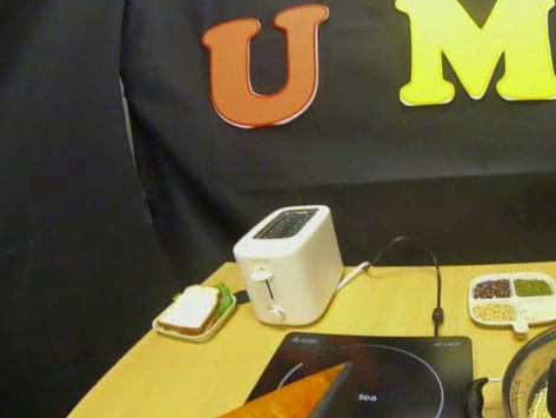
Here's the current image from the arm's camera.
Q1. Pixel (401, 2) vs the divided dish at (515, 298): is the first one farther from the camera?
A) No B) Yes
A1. B

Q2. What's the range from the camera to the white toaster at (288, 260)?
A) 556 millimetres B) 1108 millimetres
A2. A

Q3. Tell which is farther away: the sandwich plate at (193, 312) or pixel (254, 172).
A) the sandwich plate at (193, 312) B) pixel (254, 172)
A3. B

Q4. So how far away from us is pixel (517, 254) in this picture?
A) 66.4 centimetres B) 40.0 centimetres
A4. A

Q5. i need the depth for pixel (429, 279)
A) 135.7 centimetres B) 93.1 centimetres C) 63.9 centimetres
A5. C

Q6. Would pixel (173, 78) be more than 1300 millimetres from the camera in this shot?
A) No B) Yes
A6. A

